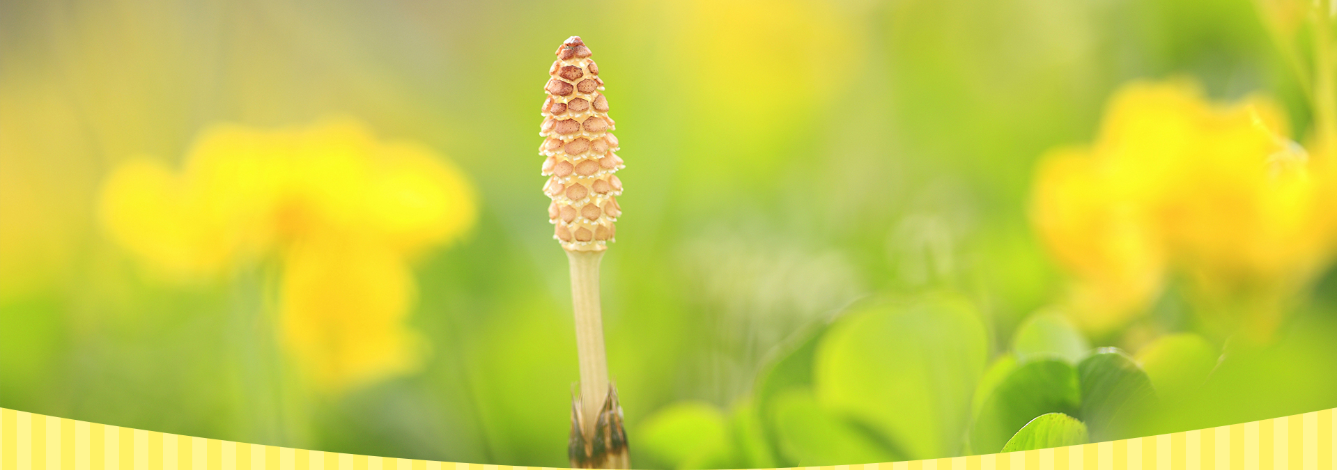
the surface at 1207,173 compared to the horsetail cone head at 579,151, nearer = The horsetail cone head at 579,151.
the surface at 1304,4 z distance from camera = 6.0 inches.
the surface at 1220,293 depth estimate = 6.1 inches.
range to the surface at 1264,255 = 6.0 inches.
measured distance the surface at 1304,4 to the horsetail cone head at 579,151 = 5.1 inches.
